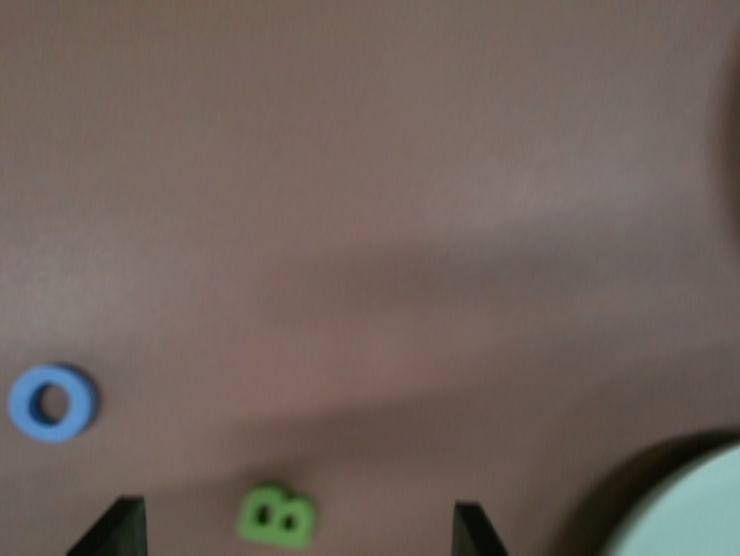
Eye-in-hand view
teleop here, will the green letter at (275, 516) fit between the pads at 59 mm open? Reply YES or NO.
YES

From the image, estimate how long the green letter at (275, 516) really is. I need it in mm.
34

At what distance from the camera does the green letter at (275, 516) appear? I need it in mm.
237

